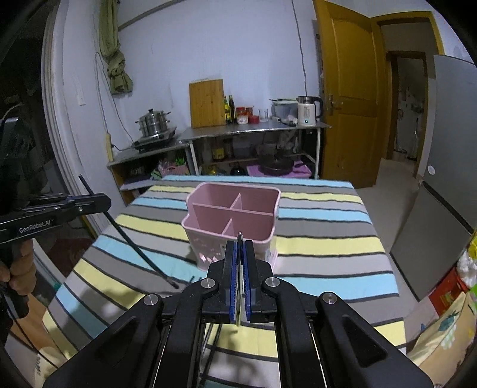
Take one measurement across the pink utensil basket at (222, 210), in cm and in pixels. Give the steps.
Physical span ≈ 15.0 cm
Opposite edges: (181, 224), (274, 229)
Span in pixels = √((274 - 181)² + (229 - 224)²) = 93 px
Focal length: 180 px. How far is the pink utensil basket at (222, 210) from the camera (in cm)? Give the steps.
Depth = focal length × physical span / span in pixels = 180 × 15.0 / 93 = 29.0 cm
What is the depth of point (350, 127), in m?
1.358
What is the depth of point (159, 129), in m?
1.307
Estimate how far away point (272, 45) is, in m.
1.224
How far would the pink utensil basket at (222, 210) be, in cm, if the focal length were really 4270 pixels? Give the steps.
Depth = focal length × physical span / span in pixels = 4270 × 15.0 / 93 = 688.7 cm
